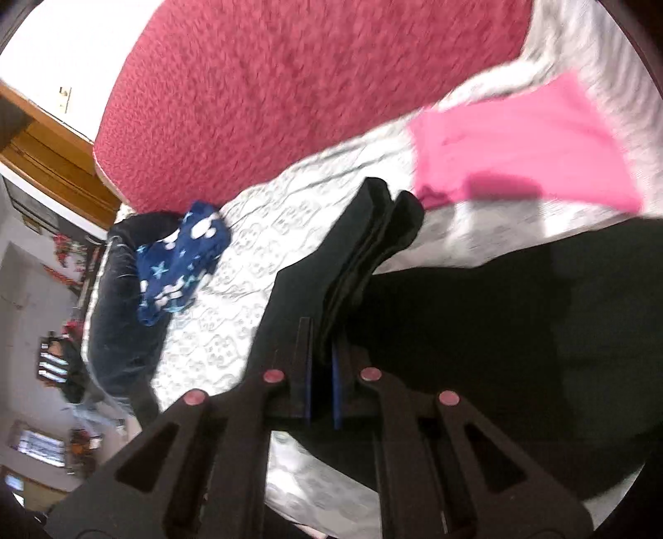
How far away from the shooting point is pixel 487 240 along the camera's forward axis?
7.68 inches

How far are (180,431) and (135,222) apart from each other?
78.6 centimetres

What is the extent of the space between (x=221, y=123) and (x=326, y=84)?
209 mm

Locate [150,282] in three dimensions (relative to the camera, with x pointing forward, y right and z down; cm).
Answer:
(51.5, -41.1, 4.0)

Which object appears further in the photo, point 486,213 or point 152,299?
point 152,299

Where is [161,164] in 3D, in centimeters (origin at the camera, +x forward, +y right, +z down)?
(51.1, -40.0, -25.1)

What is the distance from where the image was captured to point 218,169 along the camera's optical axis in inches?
19.95

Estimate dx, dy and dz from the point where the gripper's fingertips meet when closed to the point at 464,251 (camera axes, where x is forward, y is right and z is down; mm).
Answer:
(75, 127, -49)

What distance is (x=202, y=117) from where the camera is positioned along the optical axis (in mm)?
390

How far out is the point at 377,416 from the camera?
65 millimetres

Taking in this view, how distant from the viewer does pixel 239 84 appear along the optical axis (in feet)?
1.102

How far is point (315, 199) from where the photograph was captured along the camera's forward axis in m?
0.360

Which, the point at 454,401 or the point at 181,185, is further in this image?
the point at 181,185

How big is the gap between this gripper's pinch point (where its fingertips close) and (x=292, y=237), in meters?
0.241

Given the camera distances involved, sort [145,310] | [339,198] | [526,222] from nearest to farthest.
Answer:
[526,222] < [339,198] < [145,310]

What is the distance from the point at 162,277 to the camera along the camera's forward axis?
1.705 feet

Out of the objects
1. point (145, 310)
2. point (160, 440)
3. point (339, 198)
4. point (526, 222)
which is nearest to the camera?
point (160, 440)

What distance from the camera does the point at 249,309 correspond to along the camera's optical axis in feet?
1.138

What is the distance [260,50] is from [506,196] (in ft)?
1.282

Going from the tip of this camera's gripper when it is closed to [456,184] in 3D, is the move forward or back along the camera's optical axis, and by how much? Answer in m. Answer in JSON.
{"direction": "forward", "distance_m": 0.077}

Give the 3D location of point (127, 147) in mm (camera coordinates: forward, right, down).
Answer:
(460, -497, -301)

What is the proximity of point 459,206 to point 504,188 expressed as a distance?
2.04 inches

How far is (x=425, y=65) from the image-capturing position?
271mm

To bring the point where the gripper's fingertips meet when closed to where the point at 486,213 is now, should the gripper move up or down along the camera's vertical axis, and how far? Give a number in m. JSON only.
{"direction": "up", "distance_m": 0.086}

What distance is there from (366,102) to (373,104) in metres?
0.011

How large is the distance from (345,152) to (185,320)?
44.3 cm

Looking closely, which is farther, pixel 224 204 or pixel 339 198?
pixel 224 204
